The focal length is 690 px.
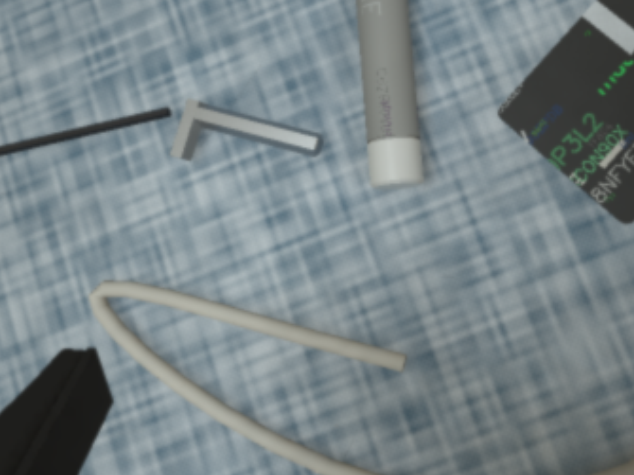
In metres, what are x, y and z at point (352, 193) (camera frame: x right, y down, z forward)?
(0.012, -0.014, 0.221)

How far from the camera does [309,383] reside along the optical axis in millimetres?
223

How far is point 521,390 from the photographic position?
205mm

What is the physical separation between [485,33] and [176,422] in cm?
15.8

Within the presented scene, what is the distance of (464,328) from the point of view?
0.689 ft

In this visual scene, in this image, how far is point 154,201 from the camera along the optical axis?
240 mm

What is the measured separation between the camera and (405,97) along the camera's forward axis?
0.20 m

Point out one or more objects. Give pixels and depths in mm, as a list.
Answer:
- hex key (241, 129): 225 mm

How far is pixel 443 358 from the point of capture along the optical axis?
0.694 ft

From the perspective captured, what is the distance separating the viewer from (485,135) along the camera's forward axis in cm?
21.0

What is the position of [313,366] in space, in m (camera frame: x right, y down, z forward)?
(0.000, 0.040, 0.223)

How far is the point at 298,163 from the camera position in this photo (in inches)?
8.93
